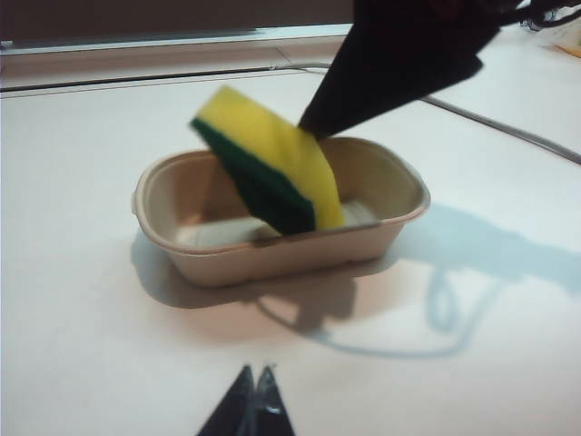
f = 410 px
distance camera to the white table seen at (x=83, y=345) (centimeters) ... 22.8
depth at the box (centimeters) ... 24.5
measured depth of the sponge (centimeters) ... 20.5
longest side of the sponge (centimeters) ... 9.5
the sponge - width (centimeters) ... 5.2
